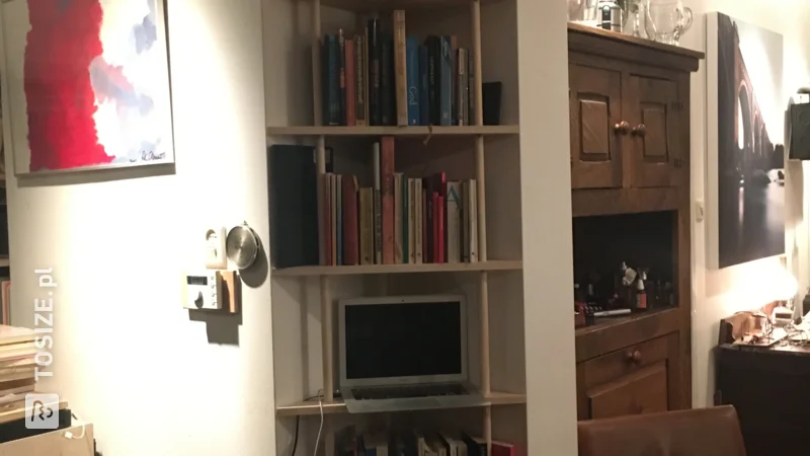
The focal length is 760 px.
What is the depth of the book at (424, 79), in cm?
188.5
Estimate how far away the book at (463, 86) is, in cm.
190.8
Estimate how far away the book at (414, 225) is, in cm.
189.5
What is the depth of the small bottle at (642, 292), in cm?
270.3
